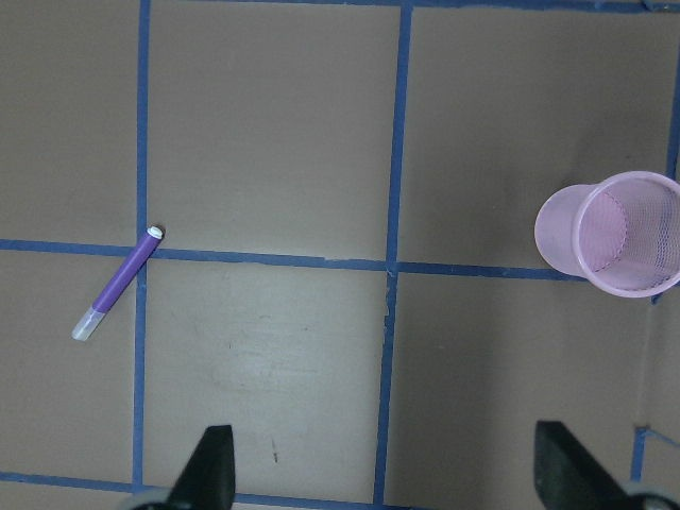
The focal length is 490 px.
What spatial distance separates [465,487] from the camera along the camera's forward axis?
18.67 inches

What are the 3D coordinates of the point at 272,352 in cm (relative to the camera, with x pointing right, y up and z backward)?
(-6.8, -9.2, -47.4)

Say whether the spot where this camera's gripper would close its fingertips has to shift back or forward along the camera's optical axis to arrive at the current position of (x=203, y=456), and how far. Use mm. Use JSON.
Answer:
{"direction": "back", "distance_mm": 35}

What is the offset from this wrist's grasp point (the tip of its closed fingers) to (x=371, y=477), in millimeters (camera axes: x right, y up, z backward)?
(15, -157, -318)

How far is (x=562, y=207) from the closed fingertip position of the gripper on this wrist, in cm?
30.1

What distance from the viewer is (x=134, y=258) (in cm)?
46.0

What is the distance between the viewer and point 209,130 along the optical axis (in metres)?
0.46

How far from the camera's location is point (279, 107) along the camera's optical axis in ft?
1.49

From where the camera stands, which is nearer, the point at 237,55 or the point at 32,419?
the point at 237,55

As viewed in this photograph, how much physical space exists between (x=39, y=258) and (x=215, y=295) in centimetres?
17.7

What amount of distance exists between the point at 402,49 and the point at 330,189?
141 mm

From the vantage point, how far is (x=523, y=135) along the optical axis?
1.455ft

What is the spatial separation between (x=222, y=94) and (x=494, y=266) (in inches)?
11.70

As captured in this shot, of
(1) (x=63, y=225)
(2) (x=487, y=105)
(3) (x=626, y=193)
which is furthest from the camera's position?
(1) (x=63, y=225)

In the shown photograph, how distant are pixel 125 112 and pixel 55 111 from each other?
0.225 ft

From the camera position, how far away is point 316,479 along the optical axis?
482 mm

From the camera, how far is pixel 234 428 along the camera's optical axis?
482 mm

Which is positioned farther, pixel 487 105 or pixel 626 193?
pixel 487 105

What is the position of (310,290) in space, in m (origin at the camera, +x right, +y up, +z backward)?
(-0.030, -0.032, -0.466)

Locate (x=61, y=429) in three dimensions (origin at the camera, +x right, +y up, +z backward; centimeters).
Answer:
(-28.3, -17.4, -49.3)

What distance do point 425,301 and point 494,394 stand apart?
0.362ft

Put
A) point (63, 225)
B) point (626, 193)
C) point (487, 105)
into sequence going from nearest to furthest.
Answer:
point (626, 193) → point (487, 105) → point (63, 225)

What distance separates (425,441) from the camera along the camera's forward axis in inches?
18.60

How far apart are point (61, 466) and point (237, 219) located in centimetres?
31.2

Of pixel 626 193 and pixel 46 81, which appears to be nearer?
pixel 626 193

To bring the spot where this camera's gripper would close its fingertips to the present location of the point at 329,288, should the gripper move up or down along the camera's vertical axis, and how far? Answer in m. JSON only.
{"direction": "up", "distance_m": 0.028}

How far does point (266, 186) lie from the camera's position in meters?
0.46
